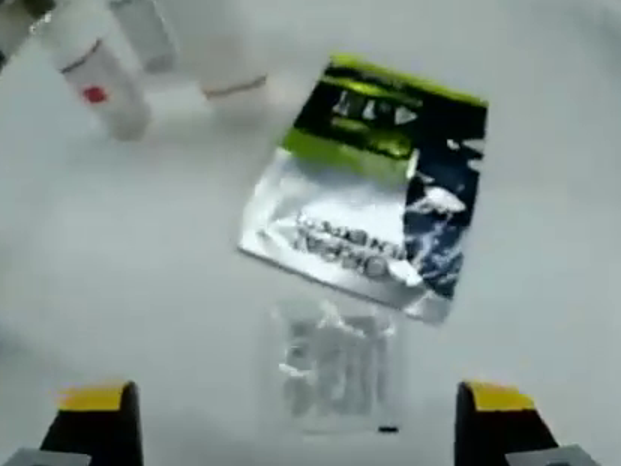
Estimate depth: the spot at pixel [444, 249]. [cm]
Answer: 16.2 cm.
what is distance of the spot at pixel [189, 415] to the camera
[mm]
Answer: The camera is 143 mm from the spot at pixel [189, 415].
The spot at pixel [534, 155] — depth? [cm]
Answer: It's about 18.3 cm away.
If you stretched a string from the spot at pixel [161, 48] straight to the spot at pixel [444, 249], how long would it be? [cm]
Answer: Looks like 28.0 cm.
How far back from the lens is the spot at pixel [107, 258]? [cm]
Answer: The depth is 18.2 cm.
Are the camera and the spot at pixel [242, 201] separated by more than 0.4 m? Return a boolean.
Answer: False
